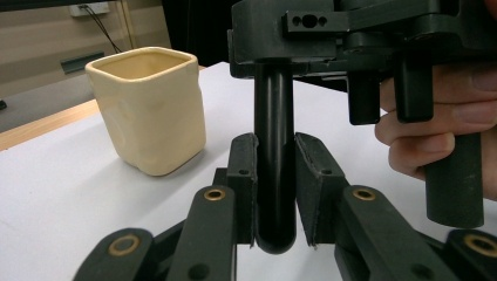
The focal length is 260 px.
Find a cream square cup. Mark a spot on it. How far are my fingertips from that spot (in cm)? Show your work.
Where the fingertips would meet: at (270, 157), depth ≈ 11.4 cm
Cream square cup: at (143, 79), depth ≈ 20.1 cm
Ahead = object depth - fingertip depth = 20.1 - 11.4 = 8.7 cm
Right of the fingertips ≈ -9.3 cm
Down from the fingertips ≈ -5.6 cm
Total distance = √(ahead² + right² + down²) = √(8.7² + (-9.3)² + (-5.6)²) = 13.9 cm
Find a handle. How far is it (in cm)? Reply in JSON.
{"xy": [454, 190], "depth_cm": 12.4}
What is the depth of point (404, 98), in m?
0.104
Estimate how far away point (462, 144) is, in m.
0.123
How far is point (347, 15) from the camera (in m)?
0.080
